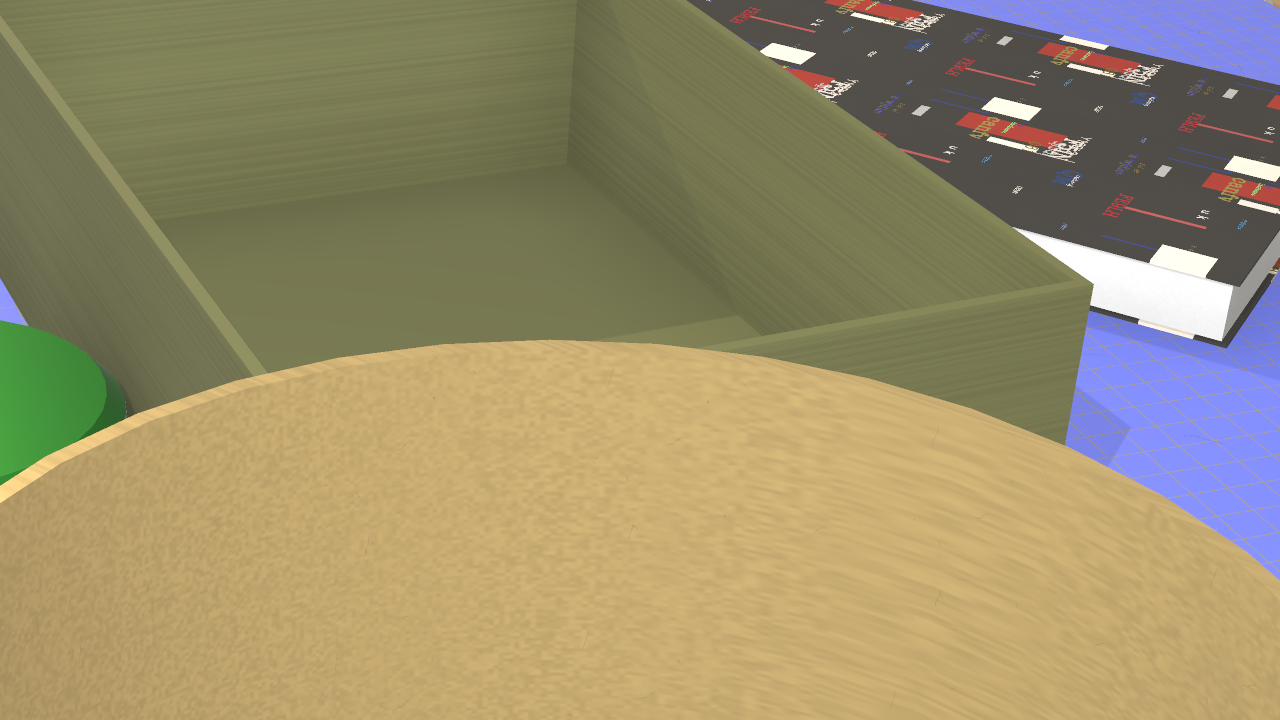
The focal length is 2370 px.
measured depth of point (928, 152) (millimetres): 713
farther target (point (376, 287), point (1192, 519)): point (376, 287)
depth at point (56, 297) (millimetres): 583
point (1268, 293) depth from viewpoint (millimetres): 690
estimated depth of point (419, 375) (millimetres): 377
